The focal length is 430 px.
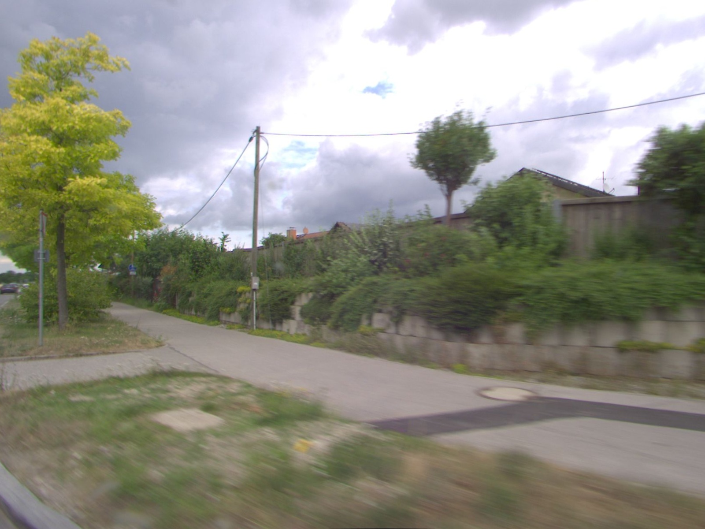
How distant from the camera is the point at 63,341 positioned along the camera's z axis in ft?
30.8

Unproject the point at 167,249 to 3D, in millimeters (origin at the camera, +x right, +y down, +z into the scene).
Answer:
(-14478, -1142, 35093)

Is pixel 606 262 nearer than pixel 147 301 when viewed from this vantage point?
Yes

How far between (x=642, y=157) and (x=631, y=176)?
863 millimetres

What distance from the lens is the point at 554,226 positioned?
8137 millimetres

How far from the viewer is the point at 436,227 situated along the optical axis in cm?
978

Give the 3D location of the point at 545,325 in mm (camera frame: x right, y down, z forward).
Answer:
(3110, 942, 6754)

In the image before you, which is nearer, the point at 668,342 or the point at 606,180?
the point at 668,342

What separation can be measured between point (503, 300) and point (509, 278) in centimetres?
37

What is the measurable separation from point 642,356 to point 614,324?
586mm

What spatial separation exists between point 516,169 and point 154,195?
10.2 metres

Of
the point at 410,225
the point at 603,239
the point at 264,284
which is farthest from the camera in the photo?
the point at 264,284

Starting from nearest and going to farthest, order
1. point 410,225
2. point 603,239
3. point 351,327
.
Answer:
1. point 603,239
2. point 351,327
3. point 410,225

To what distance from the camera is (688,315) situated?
6.05 metres

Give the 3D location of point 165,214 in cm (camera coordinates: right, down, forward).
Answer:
(-587, -151, 1411)

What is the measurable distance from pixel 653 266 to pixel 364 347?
17.9 feet

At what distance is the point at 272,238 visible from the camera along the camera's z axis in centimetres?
1957

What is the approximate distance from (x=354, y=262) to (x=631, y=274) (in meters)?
6.56

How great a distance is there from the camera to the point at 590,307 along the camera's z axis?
667cm

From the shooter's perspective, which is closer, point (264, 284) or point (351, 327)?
point (351, 327)

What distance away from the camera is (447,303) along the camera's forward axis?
7626 mm

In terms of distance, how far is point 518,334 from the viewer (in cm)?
701

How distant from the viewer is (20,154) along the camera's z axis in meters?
9.60
